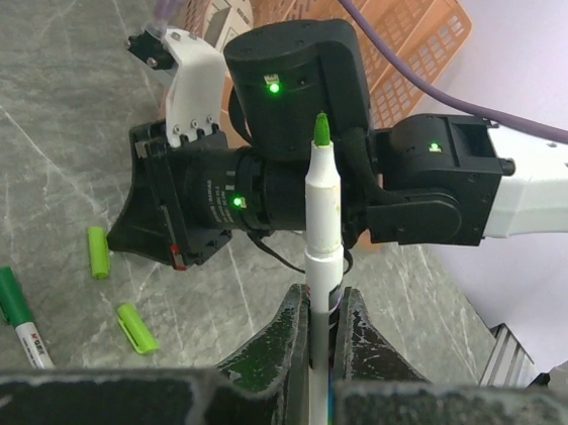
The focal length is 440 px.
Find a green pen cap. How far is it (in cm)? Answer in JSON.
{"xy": [134, 328], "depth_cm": 32.6}
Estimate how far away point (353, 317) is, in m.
0.11
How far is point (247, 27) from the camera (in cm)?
56.2
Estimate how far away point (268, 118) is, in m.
0.23
